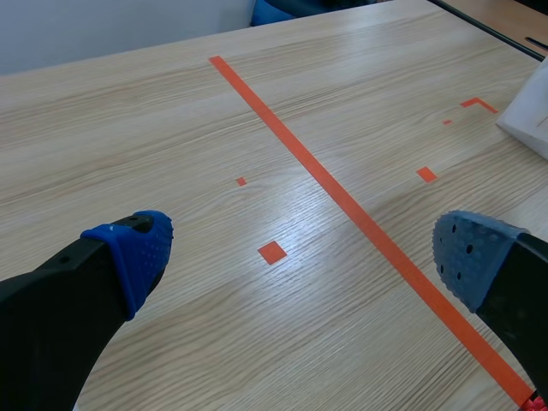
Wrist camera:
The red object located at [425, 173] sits 37 cm from the camera.
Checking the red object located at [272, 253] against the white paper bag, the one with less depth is the red object.
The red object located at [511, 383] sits 26 cm from the camera.
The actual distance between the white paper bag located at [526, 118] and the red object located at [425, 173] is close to 17 cm.
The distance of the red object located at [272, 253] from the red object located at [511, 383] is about 21 cm.
